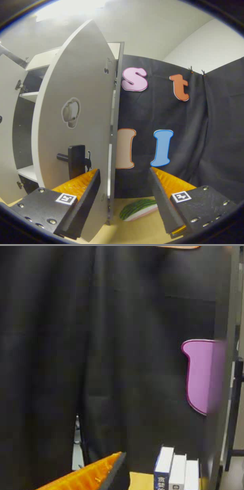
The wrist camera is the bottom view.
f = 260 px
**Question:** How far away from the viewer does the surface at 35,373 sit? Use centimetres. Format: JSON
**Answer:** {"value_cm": 56.0}

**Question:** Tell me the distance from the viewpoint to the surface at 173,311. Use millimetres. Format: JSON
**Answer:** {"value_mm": 753}

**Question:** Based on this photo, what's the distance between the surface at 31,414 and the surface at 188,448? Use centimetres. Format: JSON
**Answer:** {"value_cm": 56.9}

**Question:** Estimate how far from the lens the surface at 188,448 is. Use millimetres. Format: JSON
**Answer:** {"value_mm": 849}

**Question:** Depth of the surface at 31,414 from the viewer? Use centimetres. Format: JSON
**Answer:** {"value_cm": 54.9}

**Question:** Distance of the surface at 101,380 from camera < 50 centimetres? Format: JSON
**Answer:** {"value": false}

